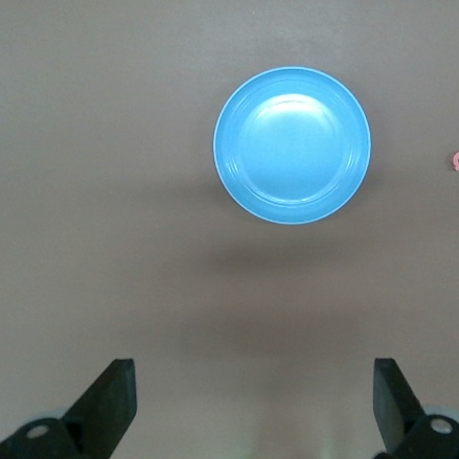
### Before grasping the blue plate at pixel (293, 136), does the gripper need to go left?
No

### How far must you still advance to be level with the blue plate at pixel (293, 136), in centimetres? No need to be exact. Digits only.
37

